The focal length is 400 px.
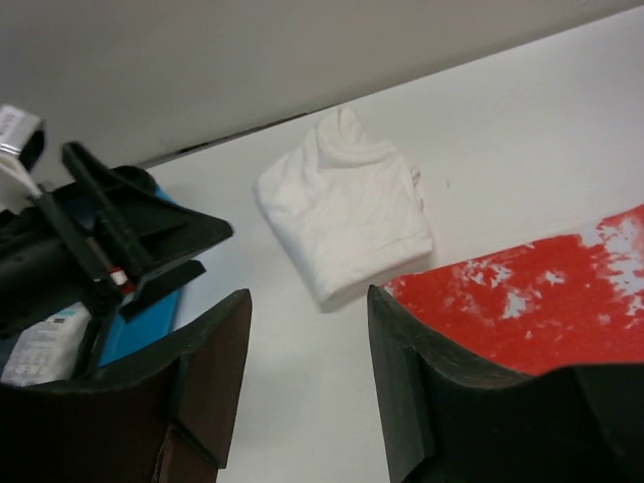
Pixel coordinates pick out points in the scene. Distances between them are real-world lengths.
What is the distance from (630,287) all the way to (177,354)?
330 mm

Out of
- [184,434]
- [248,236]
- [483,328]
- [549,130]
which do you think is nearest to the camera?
[184,434]

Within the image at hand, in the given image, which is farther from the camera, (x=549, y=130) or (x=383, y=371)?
(x=549, y=130)

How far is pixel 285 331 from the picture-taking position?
1.481ft

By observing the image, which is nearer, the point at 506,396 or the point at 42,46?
the point at 506,396

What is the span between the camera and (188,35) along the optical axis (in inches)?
23.07

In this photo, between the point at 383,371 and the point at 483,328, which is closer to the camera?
the point at 383,371

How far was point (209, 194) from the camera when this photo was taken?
0.653 m

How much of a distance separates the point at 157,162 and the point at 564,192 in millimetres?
713

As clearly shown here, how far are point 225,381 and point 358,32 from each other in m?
0.571

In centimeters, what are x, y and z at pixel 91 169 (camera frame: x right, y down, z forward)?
(-15.1, -4.7, 26.3)

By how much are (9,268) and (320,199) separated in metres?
0.336

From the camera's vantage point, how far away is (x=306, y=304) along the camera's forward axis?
0.460 metres

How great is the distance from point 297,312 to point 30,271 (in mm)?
268

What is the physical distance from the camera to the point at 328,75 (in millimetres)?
626

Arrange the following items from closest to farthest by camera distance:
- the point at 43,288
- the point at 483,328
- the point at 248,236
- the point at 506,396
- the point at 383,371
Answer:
the point at 506,396 < the point at 383,371 < the point at 43,288 < the point at 483,328 < the point at 248,236

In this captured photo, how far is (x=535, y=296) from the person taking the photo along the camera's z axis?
0.318 metres

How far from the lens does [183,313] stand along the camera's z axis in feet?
1.743

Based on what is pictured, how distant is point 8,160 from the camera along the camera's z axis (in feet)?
0.868

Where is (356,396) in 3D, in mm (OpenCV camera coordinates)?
(32, 147, 380)

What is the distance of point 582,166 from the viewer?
411mm

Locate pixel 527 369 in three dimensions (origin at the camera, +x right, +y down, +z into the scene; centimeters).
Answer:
(15.2, 9.5, 29.5)

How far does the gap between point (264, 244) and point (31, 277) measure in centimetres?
31.1
